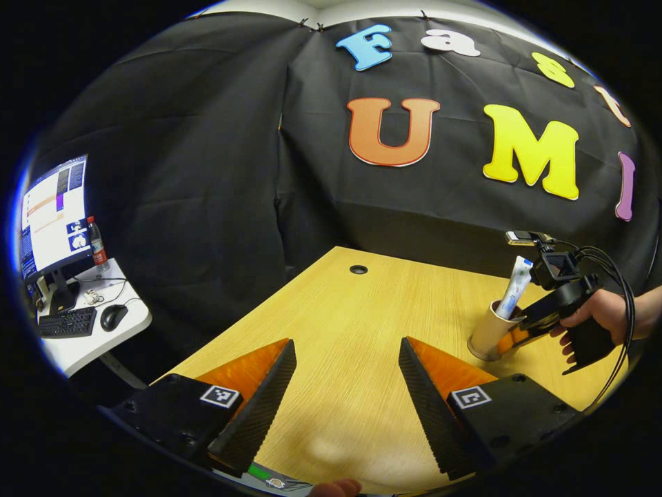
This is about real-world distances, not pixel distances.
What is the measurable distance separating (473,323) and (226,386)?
18.30 inches

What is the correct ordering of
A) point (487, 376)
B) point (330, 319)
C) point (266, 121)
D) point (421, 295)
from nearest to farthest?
1. point (487, 376)
2. point (330, 319)
3. point (421, 295)
4. point (266, 121)

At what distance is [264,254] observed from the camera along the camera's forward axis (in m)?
0.843

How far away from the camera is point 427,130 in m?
0.532

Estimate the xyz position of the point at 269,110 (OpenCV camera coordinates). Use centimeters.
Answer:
(-23.6, -55.8, 62.6)

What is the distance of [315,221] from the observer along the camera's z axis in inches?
31.69

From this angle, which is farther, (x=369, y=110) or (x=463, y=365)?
(x=369, y=110)

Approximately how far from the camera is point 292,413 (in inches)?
8.26

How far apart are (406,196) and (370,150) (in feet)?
0.663

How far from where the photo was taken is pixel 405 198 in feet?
2.034

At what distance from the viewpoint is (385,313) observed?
1.383 feet

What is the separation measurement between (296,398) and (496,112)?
89.4cm

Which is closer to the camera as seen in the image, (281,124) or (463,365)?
(463,365)

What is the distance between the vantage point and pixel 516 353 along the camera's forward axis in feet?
0.862

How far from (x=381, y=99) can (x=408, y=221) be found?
0.476 m

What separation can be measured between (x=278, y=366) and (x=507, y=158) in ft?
2.426

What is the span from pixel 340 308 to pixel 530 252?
2.003 ft

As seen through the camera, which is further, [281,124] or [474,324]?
[281,124]

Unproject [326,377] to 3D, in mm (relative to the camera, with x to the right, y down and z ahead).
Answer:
(-12, 216, 275)

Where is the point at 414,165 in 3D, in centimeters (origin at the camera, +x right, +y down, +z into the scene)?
(24.2, -28.6, 58.3)

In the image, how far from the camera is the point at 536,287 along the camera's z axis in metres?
0.456

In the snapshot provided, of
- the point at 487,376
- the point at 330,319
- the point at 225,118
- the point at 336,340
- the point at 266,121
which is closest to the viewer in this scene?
the point at 487,376

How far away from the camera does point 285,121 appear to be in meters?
0.673
